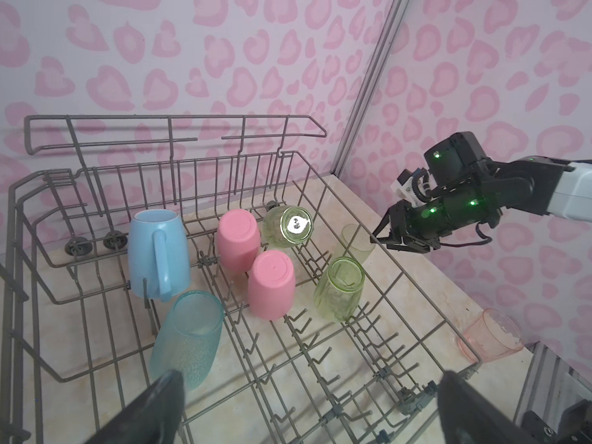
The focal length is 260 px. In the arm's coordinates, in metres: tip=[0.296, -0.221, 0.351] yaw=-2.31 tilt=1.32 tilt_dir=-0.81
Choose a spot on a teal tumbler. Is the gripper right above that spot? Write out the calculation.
Teal tumbler: at (189, 333)
Going straight down, the gripper lands: below the image
Offset right in the image ≈ -0.075 m
Offset up in the image ≈ 0.110 m
Image right, in the arm's axes = (cos(yaw), sin(yaw)) = (cos(-2.31), sin(-2.31)) = (-0.674, -0.739)
Image up, in the arm's axes = (-sin(yaw), cos(yaw)) = (0.739, -0.674)
Move = offset right * image right + offset up * image up = -0.075 * (-0.674, -0.739) + 0.110 * (0.739, -0.674) = (0.132, -0.019) m
Goal = tip + move = (0.296, -0.221) + (0.132, -0.019) = (0.428, -0.240) m
Length of the move = sqrt(0.132^2 + (-0.019)^2) = 0.133 m
Lined up (within 0.02 m)? 0.133 >= 0.02, so no
